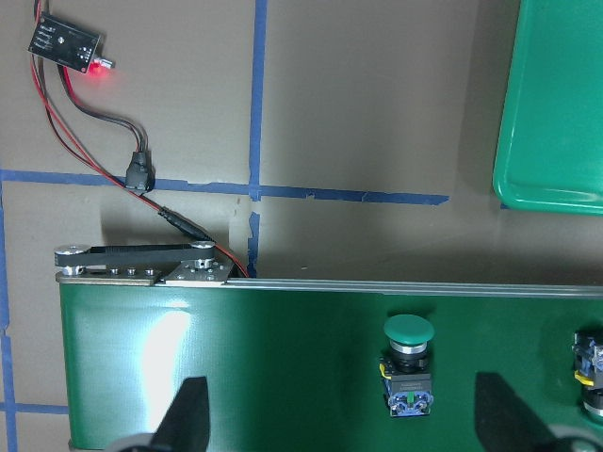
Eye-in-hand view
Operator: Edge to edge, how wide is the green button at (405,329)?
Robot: The green button at (405,329) measures 2.5 centimeters across.
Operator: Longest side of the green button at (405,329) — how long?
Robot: The longest measurement of the green button at (405,329) is around 3.9 centimeters.
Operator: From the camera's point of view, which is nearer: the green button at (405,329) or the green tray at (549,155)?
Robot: Of the two, the green button at (405,329) and the green tray at (549,155), the one nearest the camera is the green button.
